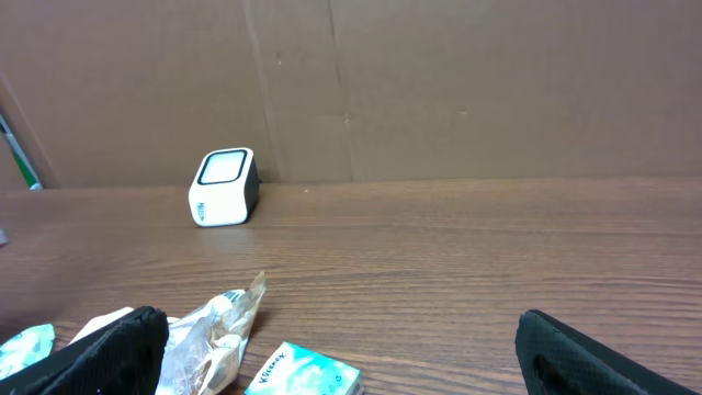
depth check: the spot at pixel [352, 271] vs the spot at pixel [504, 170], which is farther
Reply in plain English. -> That would be the spot at pixel [504, 170].
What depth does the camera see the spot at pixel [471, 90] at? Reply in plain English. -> Close to 21.3 in.
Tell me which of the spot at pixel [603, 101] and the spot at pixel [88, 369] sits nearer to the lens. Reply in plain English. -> The closer one is the spot at pixel [88, 369].
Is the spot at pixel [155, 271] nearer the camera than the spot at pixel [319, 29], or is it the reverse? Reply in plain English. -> The spot at pixel [155, 271] is closer.
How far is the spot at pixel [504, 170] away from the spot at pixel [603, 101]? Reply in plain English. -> Close to 6.5 in.
